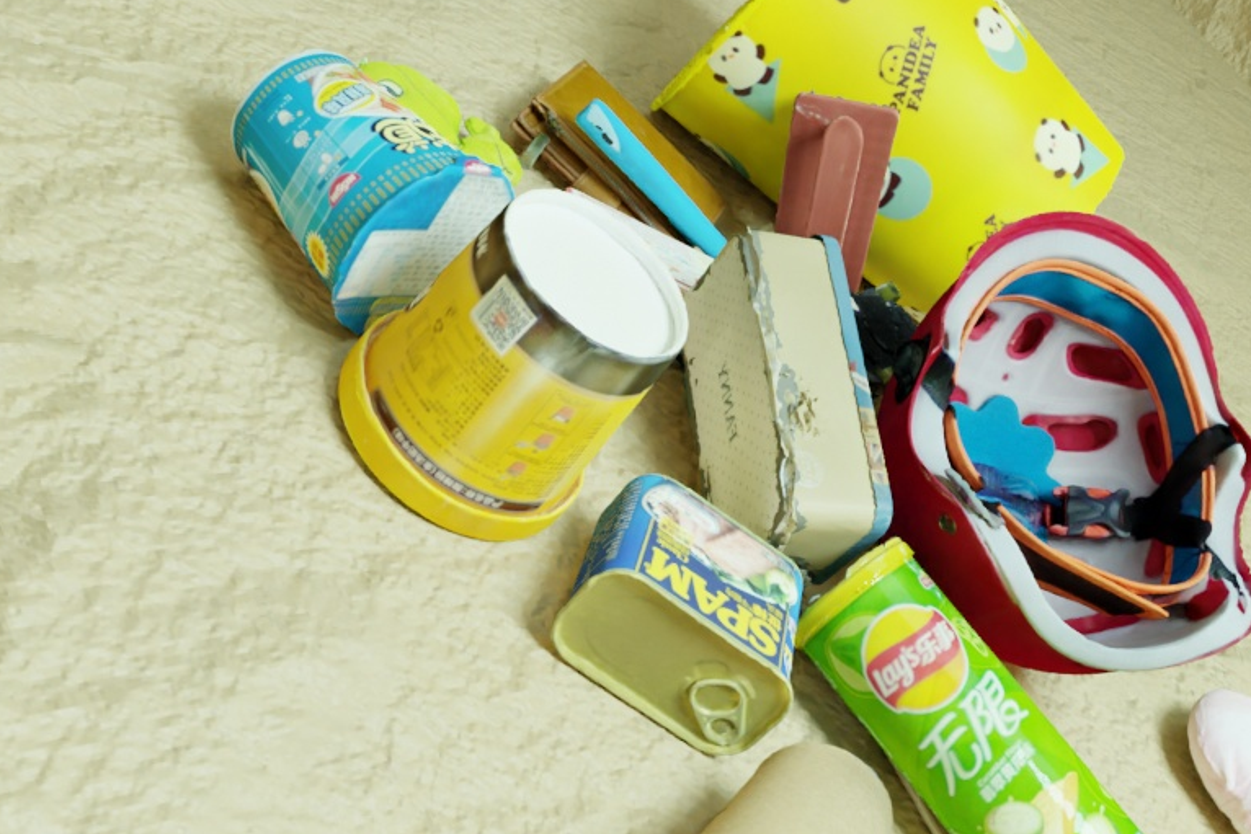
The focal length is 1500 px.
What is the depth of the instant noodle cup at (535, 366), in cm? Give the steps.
Opposite edges: (623, 224), (401, 504)
True size ≈ 15.3 cm
Apparent size = sqrt((623 - 401)^2 + (504 - 224)^2) = 357 px
Distance = focal length * true size / apparent size = 1500 * 15.3 / 357 = 64.3 cm
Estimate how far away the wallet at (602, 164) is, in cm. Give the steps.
Opposite edges: (540, 91), (714, 255)
True size ≈ 14.4 cm
Apparent size = sqrt((714 - 540)^2 + (255 - 91)^2) = 239 px
Distance = focal length * true size / apparent size = 1500 * 14.4 / 239 = 90.4 cm
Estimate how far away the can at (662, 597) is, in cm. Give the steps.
Opposite edges: (583, 558), (791, 696)
True size ≈ 10.8 cm
Apparent size = sqrt((791 - 583)^2 + (696 - 558)^2) = 250 px
Distance = focal length * true size / apparent size = 1500 * 10.8 / 250 = 64.8 cm
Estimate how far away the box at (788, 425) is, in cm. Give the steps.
Opposite edges: (749, 229), (817, 580)
True size ≈ 17.8 cm
Apparent size = sqrt((817 - 749)^2 + (580 - 229)^2) = 358 px
Distance = focal length * true size / apparent size = 1500 * 17.8 / 358 = 74.6 cm
